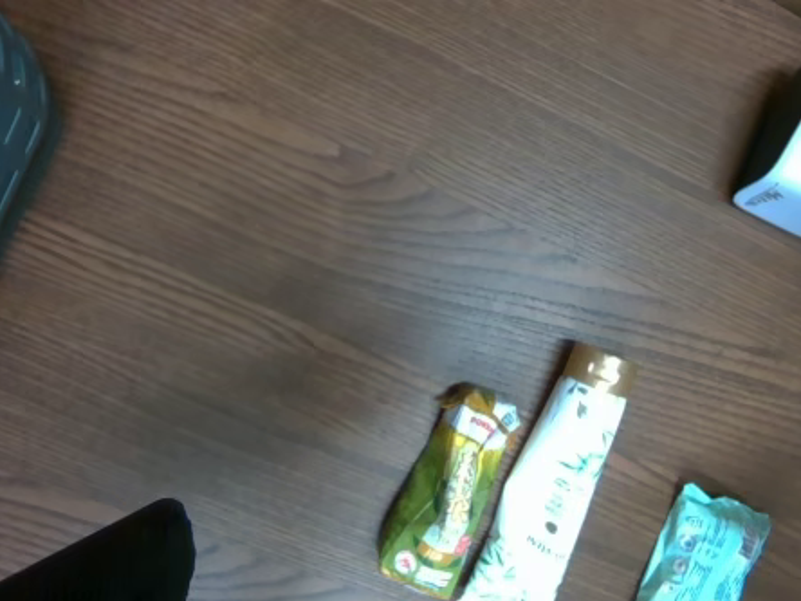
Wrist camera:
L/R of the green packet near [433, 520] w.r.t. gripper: Left
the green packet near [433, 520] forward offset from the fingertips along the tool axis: 0.21 m
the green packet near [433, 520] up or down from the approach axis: Down
